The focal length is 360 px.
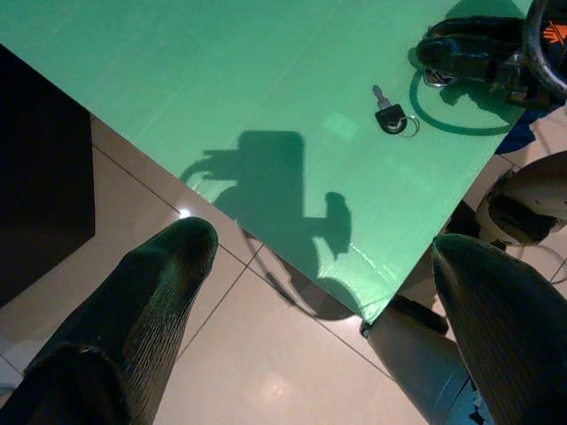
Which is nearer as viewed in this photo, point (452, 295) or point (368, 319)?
point (452, 295)

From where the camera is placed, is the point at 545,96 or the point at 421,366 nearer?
the point at 545,96

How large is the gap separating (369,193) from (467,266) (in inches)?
6.91

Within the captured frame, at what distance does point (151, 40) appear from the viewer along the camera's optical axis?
0.278 m

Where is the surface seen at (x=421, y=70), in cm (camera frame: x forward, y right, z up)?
(26.1, 9.9, 11.1)

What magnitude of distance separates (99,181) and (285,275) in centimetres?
50.0

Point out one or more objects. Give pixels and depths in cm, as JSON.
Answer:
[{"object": "key", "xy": [391, 114], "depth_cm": 25.7}]

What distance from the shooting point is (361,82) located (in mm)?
263

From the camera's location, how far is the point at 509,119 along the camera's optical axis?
0.253 meters

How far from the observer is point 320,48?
10.59 inches

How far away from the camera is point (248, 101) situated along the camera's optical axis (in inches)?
10.54

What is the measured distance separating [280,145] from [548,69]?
164mm

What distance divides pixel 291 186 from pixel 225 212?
0.170ft

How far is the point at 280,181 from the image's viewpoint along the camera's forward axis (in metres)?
0.260

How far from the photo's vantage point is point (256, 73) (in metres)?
0.270

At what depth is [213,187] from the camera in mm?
262

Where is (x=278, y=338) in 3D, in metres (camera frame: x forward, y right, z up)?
(0.771, -0.021, -0.257)

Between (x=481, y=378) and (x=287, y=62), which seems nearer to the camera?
(x=481, y=378)
